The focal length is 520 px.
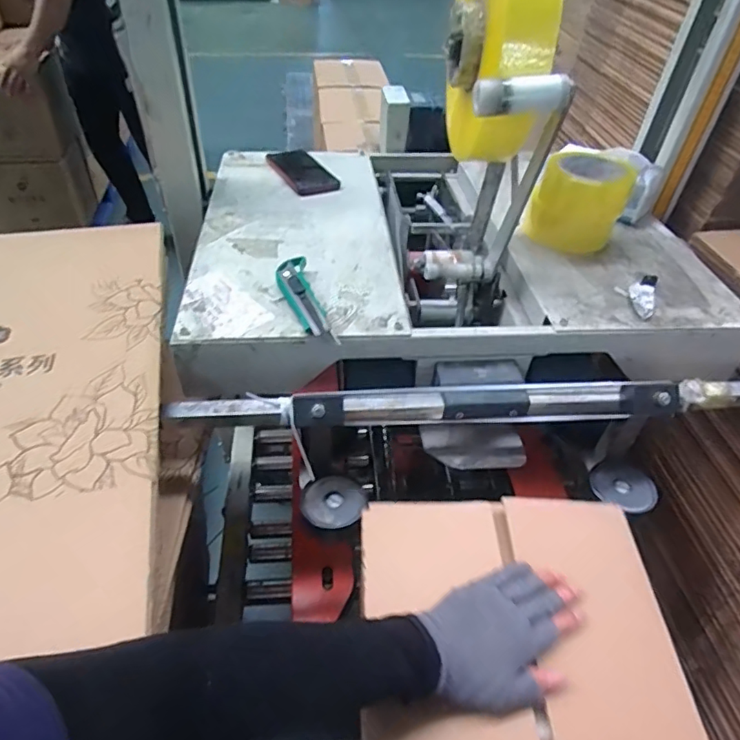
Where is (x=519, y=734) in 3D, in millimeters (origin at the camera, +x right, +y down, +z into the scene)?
(123, 302, 429)

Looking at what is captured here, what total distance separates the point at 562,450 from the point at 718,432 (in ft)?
0.916

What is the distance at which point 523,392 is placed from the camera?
589mm

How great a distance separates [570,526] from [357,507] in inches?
8.92

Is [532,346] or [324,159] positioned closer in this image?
[532,346]

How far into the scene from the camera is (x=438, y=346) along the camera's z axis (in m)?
0.605

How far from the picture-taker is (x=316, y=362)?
1.945 feet

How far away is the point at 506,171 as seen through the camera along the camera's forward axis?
639 mm

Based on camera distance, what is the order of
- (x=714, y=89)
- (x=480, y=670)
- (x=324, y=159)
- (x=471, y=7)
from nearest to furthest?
(x=480, y=670) < (x=471, y=7) < (x=714, y=89) < (x=324, y=159)

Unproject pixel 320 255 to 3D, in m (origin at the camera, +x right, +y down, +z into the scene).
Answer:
(-0.067, -0.150, 0.696)

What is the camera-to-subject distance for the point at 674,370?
65.3cm

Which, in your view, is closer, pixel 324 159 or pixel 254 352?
pixel 254 352

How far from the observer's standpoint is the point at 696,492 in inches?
34.54

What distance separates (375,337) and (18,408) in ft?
1.175

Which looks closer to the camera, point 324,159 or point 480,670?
point 480,670

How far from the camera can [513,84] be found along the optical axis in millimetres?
470

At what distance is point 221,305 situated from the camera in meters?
0.609

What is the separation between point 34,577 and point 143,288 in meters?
0.351

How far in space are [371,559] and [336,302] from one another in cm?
29.1

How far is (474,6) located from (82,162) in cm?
231.0

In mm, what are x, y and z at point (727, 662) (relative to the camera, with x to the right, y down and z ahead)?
(579, 476, 857)

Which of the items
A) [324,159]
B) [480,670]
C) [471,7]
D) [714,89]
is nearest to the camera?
[480,670]

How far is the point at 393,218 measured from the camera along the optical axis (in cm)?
90.0
